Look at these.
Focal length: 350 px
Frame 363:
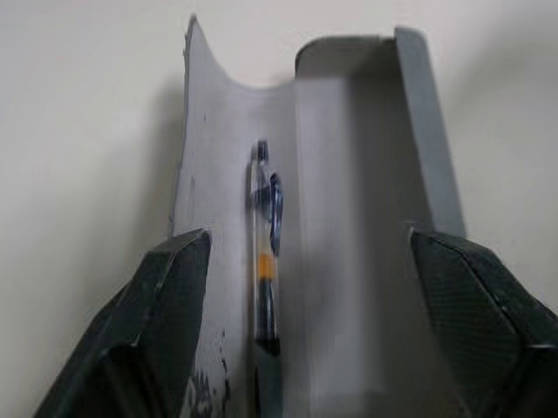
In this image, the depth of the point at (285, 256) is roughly 148 mm.
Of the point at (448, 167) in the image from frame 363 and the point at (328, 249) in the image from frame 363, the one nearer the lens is the point at (448, 167) in the image from frame 363.
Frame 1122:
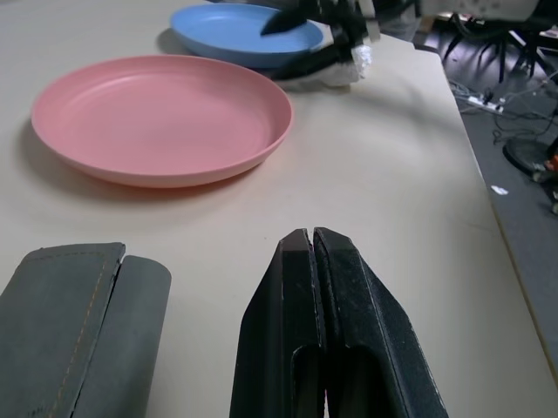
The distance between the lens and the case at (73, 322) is 136 mm.
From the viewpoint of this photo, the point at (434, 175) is 303 mm away.
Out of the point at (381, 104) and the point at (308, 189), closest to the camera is the point at (308, 189).
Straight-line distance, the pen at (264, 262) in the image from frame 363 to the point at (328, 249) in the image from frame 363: 28 mm.
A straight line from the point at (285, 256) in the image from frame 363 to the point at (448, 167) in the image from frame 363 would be 73 mm long.
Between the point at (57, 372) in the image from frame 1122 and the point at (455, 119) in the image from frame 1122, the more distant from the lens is the point at (455, 119) in the image from frame 1122.
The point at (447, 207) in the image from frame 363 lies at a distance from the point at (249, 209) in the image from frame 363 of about 80 mm.
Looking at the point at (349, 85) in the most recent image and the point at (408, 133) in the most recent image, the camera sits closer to the point at (408, 133) in the most recent image.
